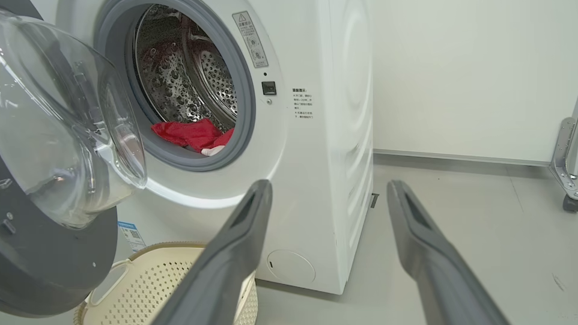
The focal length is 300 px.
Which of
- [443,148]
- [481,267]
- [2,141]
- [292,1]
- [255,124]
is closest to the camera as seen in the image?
[2,141]

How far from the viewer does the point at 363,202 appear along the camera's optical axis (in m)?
0.778

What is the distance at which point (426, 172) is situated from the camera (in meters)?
1.094

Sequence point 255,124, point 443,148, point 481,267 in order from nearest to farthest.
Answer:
1. point 255,124
2. point 481,267
3. point 443,148

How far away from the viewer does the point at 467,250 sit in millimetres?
714

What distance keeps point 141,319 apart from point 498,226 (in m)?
0.925

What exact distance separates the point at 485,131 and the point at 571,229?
1.223 feet

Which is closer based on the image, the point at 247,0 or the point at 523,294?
the point at 247,0

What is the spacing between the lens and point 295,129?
1.527ft

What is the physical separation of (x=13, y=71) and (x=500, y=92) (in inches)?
41.89

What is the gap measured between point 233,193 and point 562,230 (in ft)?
2.851

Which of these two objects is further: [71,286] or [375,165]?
[375,165]

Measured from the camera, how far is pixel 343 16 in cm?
47.9

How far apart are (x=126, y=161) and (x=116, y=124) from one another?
0.053 m

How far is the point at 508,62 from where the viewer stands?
811 millimetres

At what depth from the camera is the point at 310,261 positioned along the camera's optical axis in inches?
23.42

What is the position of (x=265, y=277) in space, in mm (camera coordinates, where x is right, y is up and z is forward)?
(-54, -263, 671)

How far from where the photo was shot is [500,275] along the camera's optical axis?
63.0cm

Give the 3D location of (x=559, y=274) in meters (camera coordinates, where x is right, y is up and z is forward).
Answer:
(0.620, -0.257, 0.599)

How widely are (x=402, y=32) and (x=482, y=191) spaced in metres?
0.575

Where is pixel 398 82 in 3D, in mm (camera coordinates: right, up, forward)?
(354, 258, 955)

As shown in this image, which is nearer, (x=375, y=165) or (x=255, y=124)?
(x=255, y=124)

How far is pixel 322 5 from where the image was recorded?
388 millimetres
